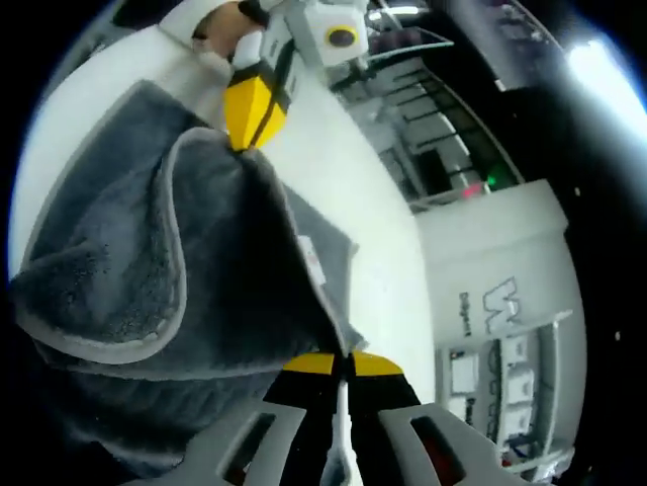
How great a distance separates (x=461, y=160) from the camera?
10.399 feet

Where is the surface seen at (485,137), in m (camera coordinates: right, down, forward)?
(2.823, -2.164, 2.907)

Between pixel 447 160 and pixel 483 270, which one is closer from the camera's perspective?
pixel 483 270

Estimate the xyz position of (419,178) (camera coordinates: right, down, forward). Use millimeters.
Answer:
(1022, -903, 2422)

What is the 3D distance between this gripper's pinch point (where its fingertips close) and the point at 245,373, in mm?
79

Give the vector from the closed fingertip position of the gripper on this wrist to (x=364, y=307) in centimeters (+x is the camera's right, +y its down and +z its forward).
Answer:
(3.4, 3.5, 21.3)

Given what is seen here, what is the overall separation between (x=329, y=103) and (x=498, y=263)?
2583mm

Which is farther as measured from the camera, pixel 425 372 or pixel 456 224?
pixel 456 224

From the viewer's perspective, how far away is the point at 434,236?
2.507 m

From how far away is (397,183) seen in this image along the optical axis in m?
2.496

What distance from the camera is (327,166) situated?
0.351 metres

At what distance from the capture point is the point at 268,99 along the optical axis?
11.2 centimetres

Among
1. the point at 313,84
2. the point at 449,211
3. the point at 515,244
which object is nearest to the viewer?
the point at 313,84

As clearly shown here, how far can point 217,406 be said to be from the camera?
0.103 meters

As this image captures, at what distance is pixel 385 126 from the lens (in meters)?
1.993

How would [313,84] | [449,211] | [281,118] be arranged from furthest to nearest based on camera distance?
[449,211]
[313,84]
[281,118]

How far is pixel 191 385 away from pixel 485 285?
9.029ft

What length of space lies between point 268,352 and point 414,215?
9.447 ft

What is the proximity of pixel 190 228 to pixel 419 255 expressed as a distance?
2.922 ft

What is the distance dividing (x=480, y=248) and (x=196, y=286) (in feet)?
8.883

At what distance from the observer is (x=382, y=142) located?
78.51 inches

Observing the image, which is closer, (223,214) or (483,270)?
(223,214)

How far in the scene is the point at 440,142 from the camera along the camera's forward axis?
137.30 inches

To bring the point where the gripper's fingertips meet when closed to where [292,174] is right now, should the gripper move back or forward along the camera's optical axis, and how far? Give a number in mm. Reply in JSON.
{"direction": "forward", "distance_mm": 136}

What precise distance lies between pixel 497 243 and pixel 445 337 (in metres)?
1.289

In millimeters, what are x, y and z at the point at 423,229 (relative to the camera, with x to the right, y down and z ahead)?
(1117, -287, 2613)

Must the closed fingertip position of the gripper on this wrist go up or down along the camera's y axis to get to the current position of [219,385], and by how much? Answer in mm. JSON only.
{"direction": "down", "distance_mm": 33}
